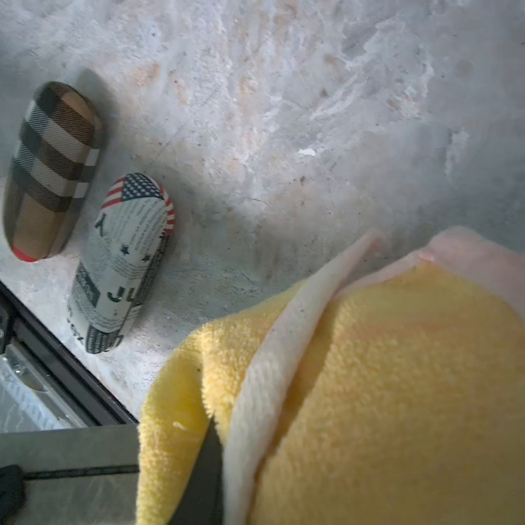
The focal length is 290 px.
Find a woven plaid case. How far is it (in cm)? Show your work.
Pixel: (60, 134)
Opposite edges: (27, 261), (73, 88)
Size in pixels = √((73 − 27)² + (261 − 88)²) = 179 px
Real size ≈ 15.5 cm
Depth = focal length × real size ÷ size in pixels = 290 × 15.5 ÷ 179 = 25.1 cm
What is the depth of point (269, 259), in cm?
21.0
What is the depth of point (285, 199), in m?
0.201
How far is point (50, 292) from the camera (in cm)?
32.6
